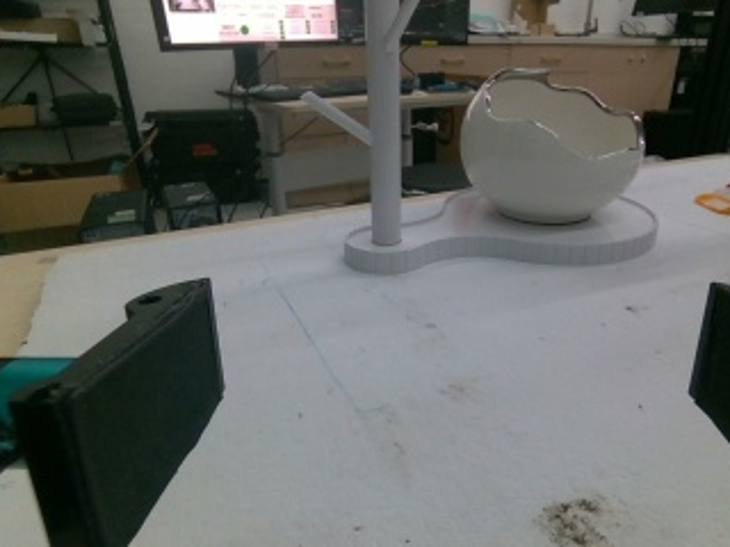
The point at [621, 124] sits 37 centimetres from the camera.
The estimated depth of the point at [662, 133] from the camera is 276 centimetres.
Of the point at [475, 343] and the point at [224, 497], the one farther from the camera is the point at [475, 343].
For the point at [284, 356] versus the point at [252, 119], the deeper object is the point at [252, 119].
The estimated depth of the point at [605, 85] from the camera is 292 centimetres.
